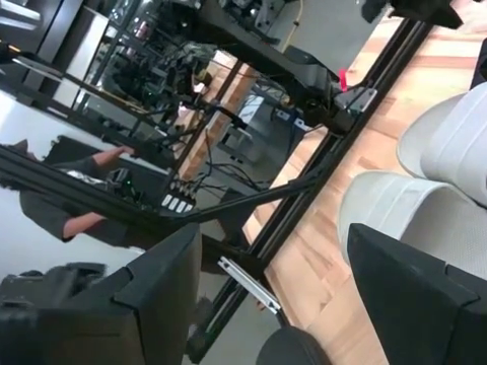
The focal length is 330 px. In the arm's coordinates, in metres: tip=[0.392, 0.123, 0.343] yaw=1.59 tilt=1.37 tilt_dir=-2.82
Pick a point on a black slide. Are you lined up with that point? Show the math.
Black slide: at (290, 348)
Where the gripper would land if lowered straight down: right of the image
Gap right in the image ≈ -0.202 m
Gap up in the image ≈ 0.071 m
Image right, in the arm's axes = (cos(yaw), sin(yaw)) = (cos(1.59), sin(1.59)) = (-0.019, 1.000)
Image up, in the arm's axes = (-sin(yaw), cos(yaw)) = (-1.000, -0.019)
Move = gap right × image right + gap up × image up = -0.202 × (-0.019, 1.000) + 0.071 × (-1.000, -0.019) = (-0.067, -0.203) m
New position = tip + move = (0.392, 0.123) + (-0.067, -0.203) = (0.325, -0.080) m
Distance to move = √((-0.067)² + (-0.203)²) = 0.214 m
Lined up (within 0.02 m)? 0.214 ≥ 0.02, so no
